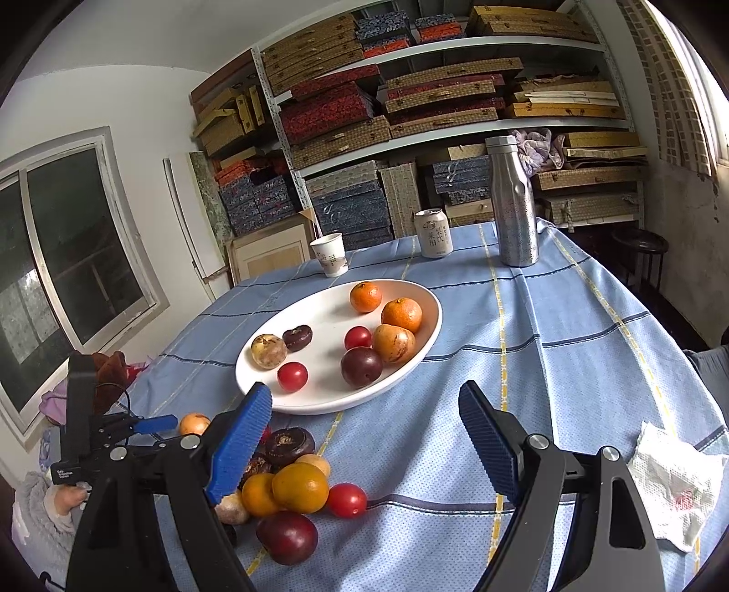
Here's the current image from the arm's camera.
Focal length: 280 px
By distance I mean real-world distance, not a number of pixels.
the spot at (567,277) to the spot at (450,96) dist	112 cm
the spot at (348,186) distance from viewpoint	137 cm
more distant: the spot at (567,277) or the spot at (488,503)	the spot at (567,277)
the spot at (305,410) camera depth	22 cm
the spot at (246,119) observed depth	130 cm
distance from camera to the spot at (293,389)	28 cm
